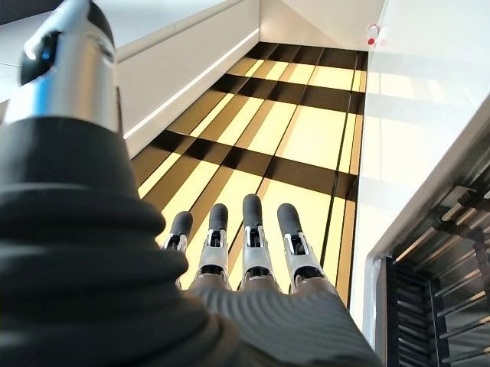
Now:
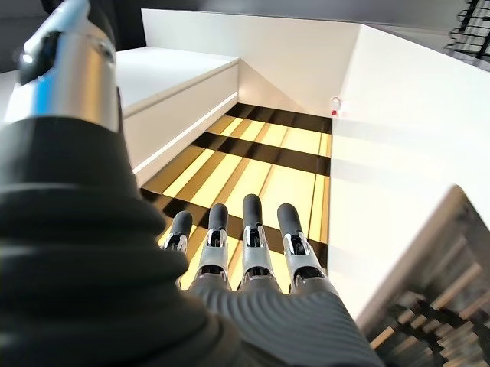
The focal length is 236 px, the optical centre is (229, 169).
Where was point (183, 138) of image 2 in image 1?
[201, 80]
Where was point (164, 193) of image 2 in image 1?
[187, 135]
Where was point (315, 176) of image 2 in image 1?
[346, 114]
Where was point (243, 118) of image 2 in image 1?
[266, 60]
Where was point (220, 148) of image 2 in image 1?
[242, 92]
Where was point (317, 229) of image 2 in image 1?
[346, 165]
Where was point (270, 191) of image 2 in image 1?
[296, 132]
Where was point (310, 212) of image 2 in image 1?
[339, 150]
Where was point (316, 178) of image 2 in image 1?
[347, 116]
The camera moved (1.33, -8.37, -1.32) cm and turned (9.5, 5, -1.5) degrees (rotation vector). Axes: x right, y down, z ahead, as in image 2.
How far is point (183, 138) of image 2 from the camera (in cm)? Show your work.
In image 1: (201, 80)
Lens distortion: small
With the camera's turn undone = (201, 80) rotated by (-9.5, -5, 1.5) degrees = (183, 121)
Parallax in y = 121 - 138 = -17 px
Pixels from centre = 121 - 169 = -48 px
Depth = (focal length * move down - pixels from centre * move ahead) / parallax = (236 * (-8.37) - (-48) * (-1.32)) / (-17) = (-1975.32 - 63.36) / (-17) = -2038.68 / (-17) = 119.9 cm
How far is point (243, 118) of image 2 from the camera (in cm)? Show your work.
In image 1: (266, 60)
Lens distortion: small
With the camera's turn undone = (266, 60) rotated by (-9.5, -5, 1.5) degrees = (246, 106)
Parallax in y = 106 - 118 = -12 px
Pixels from centre = 106 - 169 = -63 px
Depth = (focal length * move down - pixels from centre * move ahead) / parallax = (236 * (-8.37) - (-63) * (-1.32)) / (-12) = (-1975.32 - 83.16) / (-12) = -2058.48 / (-12) = 171.5 cm
